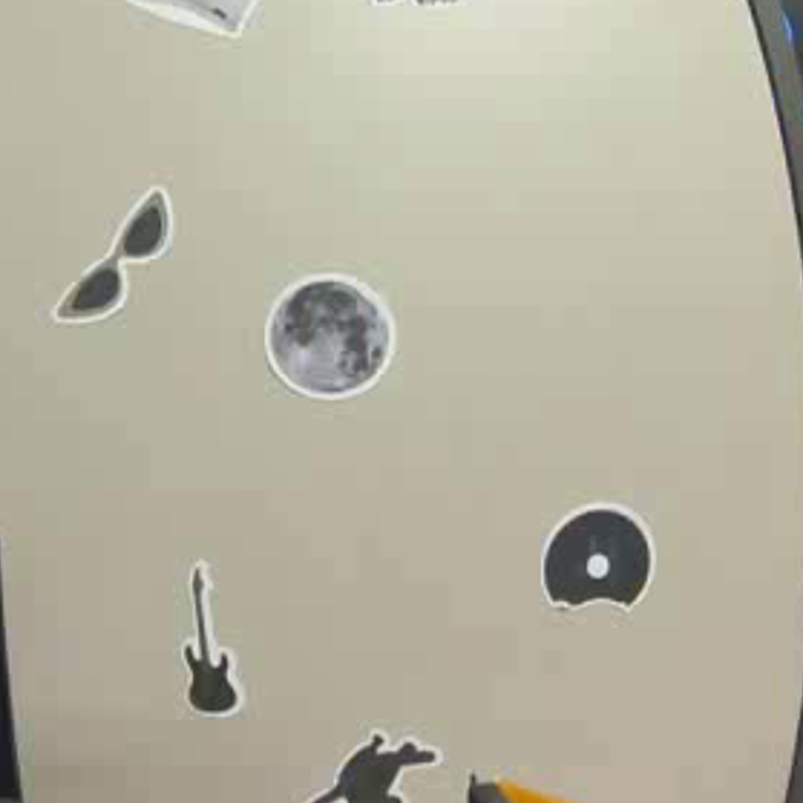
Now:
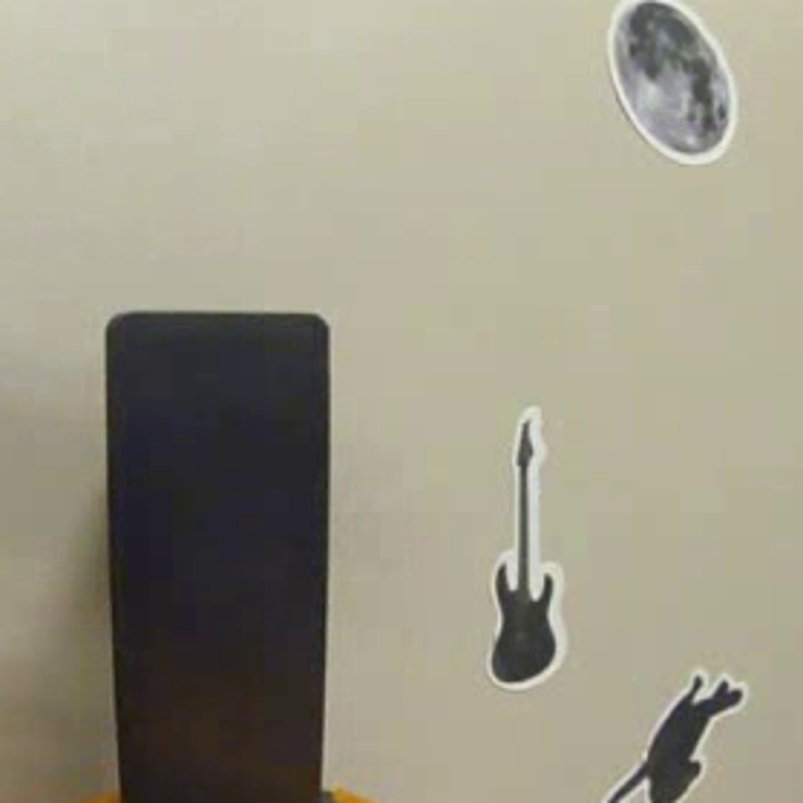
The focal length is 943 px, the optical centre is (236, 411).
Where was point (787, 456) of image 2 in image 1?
[490, 594]
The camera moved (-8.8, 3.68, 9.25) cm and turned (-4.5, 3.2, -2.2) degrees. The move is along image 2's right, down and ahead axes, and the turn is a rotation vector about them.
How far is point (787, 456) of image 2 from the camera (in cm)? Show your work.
Same point in image 1: (490, 594)
Lens distortion: too large to triangulate
Estimated depth ≈ 23.7 cm
